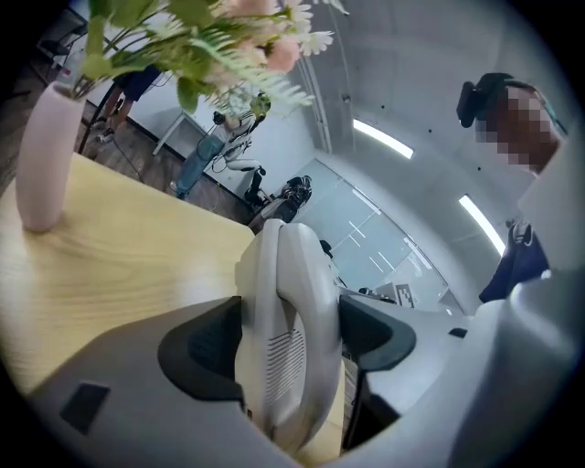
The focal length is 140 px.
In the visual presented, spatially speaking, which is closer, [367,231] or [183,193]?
[183,193]

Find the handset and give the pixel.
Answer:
(320, 315)

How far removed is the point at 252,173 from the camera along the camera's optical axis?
10.718ft

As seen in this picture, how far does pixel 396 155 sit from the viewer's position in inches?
102.81

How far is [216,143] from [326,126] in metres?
2.62

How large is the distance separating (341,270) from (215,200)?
280.5 centimetres

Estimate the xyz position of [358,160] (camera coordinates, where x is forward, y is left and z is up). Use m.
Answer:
(3.202, -1.776, 1.889)

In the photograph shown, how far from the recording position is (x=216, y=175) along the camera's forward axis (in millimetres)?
2757

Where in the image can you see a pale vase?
[41,155]

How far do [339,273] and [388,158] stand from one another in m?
3.11

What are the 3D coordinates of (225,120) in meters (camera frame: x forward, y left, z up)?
(1.138, 0.697, 1.179)

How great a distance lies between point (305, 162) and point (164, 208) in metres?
4.19

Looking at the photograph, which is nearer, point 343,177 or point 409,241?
point 409,241

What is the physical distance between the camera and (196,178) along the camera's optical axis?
1412mm

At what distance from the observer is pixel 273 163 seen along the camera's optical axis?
130.27 inches

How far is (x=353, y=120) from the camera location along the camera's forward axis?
6.656 ft

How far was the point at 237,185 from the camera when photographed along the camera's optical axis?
3.25 m

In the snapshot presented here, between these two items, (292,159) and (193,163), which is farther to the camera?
(292,159)

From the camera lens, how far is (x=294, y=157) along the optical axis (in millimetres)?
3530
